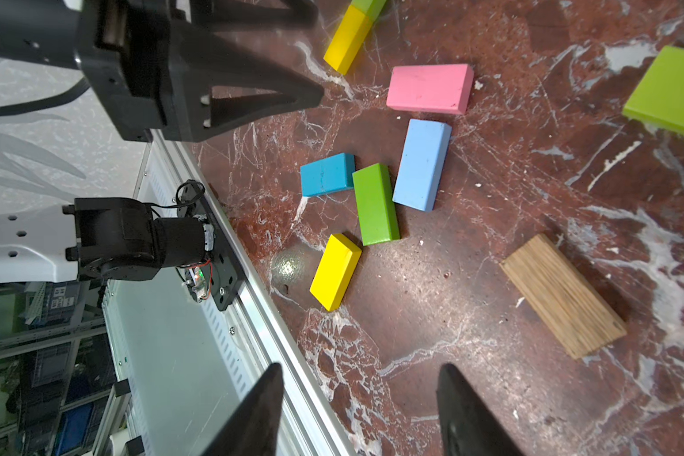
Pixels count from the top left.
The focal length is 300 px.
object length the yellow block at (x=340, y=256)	64mm
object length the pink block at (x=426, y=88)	62mm
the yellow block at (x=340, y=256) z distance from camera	265mm
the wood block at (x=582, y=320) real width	30mm
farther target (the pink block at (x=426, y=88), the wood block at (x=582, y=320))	The pink block
